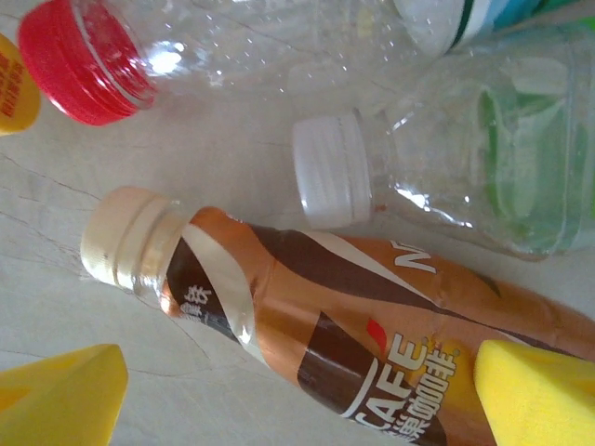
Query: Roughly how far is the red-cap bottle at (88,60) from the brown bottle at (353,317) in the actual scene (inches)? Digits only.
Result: 3.6
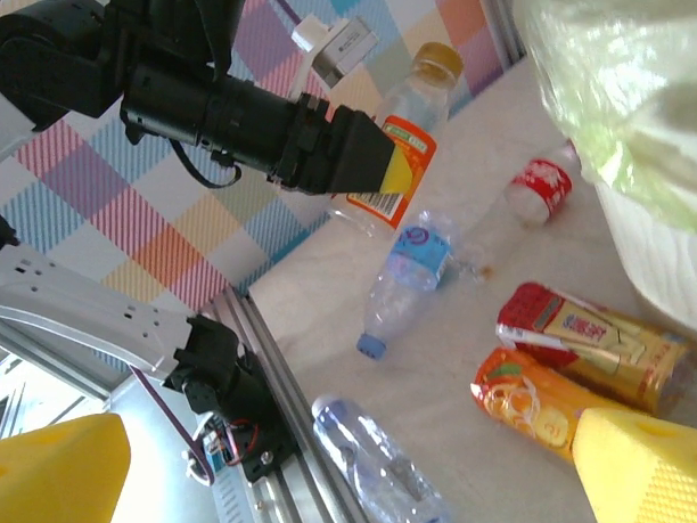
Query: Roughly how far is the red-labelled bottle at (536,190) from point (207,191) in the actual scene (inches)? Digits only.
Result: 20.3
